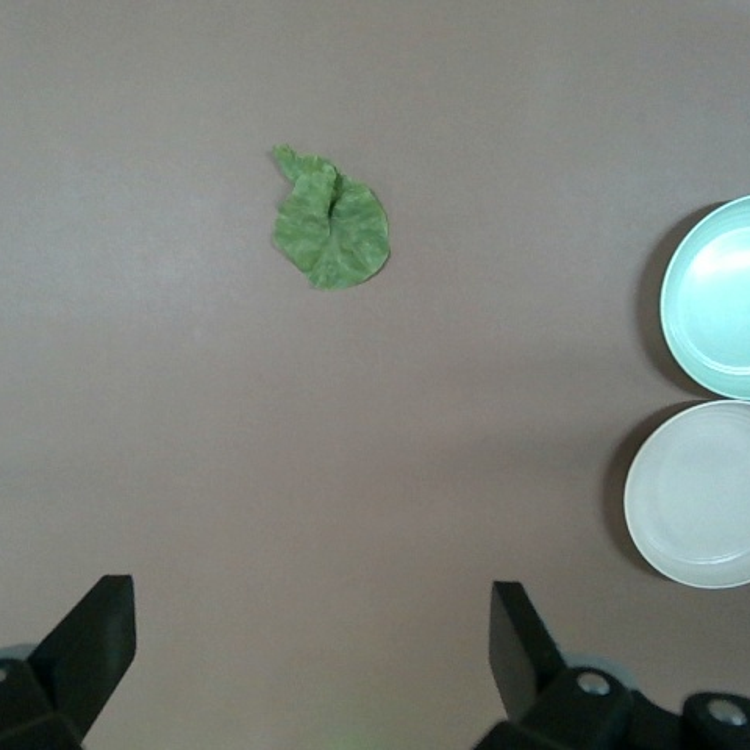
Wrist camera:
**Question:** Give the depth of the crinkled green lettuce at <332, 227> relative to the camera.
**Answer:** 59.1cm.

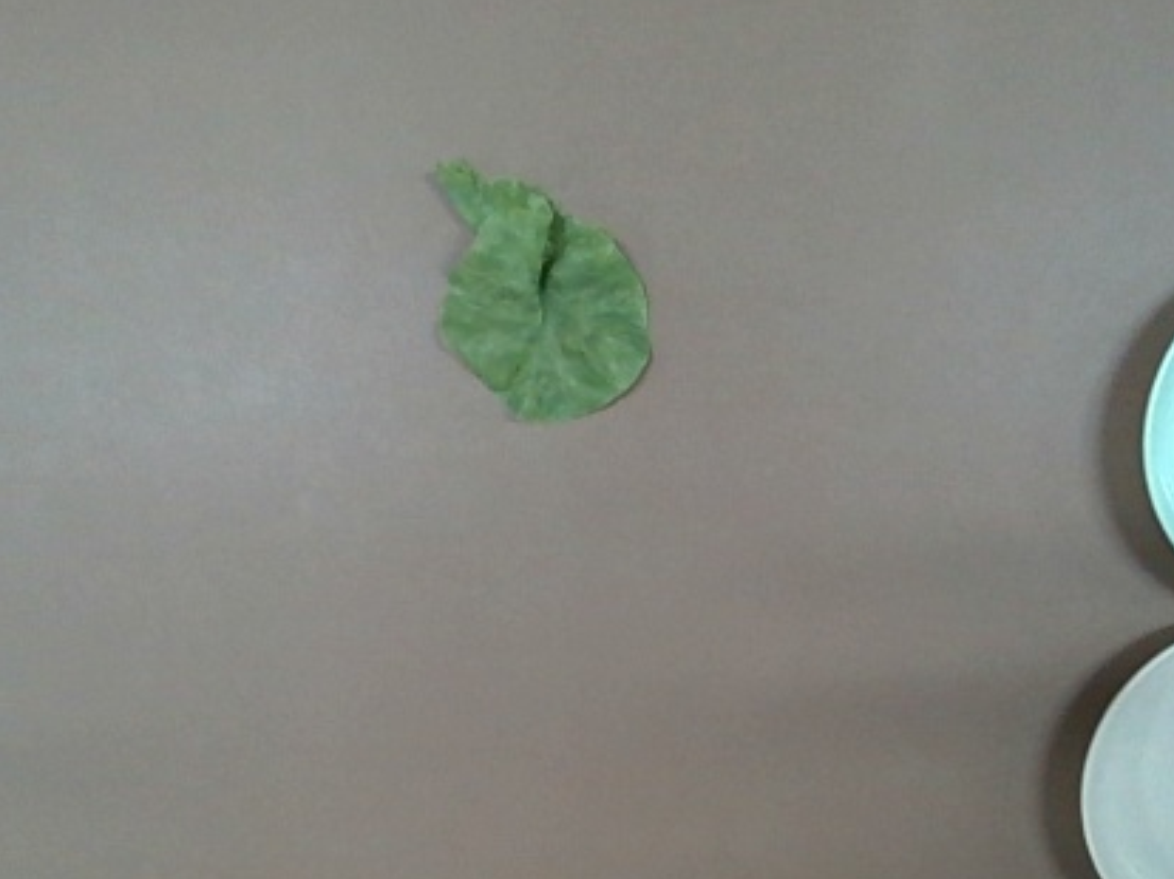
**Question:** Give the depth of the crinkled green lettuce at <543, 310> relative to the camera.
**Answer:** 58.9cm.

